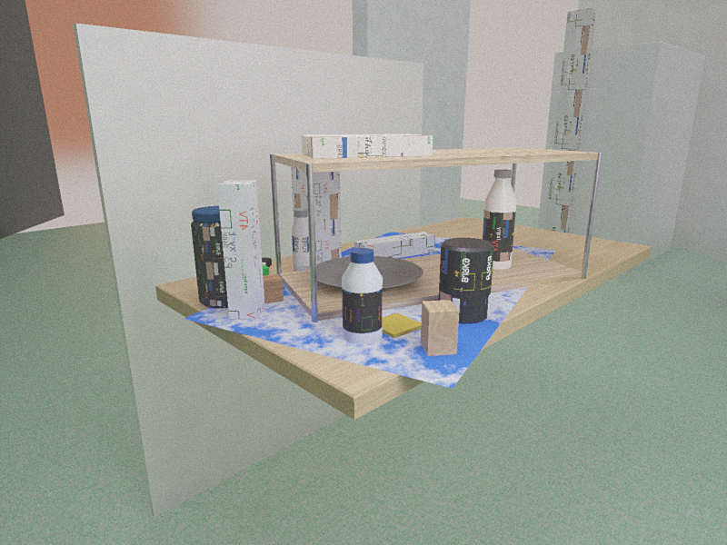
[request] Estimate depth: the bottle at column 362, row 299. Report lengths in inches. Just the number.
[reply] 24
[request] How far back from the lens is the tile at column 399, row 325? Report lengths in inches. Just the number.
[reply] 27
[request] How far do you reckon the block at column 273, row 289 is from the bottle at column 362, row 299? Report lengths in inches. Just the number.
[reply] 8
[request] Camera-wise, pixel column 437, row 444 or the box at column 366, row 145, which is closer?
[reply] box at column 366, row 145
